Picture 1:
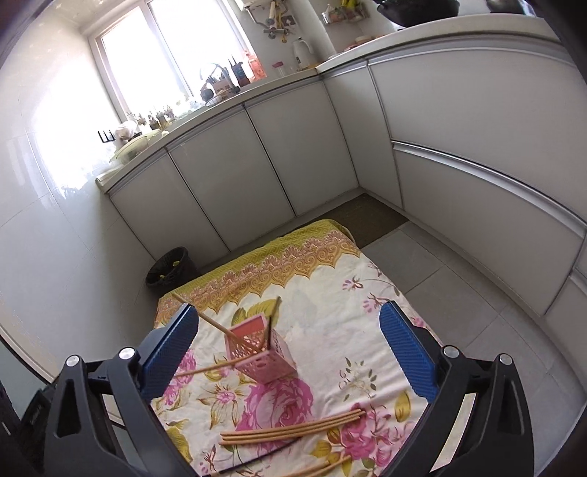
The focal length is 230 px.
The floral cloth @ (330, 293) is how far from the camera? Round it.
0.45 m
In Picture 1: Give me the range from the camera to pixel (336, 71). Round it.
0.74 m
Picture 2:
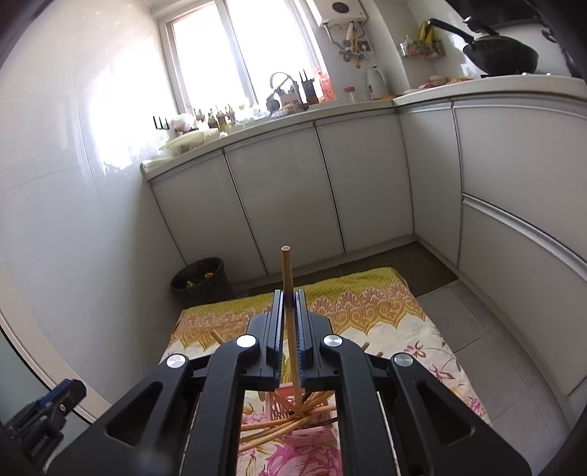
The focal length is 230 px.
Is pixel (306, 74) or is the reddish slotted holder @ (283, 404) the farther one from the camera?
pixel (306, 74)
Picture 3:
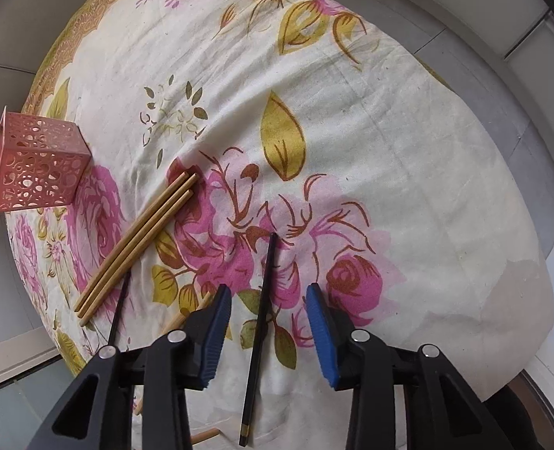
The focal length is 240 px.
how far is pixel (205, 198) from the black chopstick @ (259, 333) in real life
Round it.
0.09 m
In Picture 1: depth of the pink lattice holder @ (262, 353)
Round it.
0.28 m
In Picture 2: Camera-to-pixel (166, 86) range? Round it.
1.18 m
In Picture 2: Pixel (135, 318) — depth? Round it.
0.63 m
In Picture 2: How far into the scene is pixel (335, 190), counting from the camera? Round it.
0.98 m
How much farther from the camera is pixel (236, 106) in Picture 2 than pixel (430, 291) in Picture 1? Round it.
0.67 m
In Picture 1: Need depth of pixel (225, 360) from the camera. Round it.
0.41 m
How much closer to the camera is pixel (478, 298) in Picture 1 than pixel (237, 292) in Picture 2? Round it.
0.64 m
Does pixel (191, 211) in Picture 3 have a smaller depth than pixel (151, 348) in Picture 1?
no
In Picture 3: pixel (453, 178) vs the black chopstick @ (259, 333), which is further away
the black chopstick @ (259, 333)
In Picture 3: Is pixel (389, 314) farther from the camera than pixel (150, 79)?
no
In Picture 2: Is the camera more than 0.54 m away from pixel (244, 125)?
yes
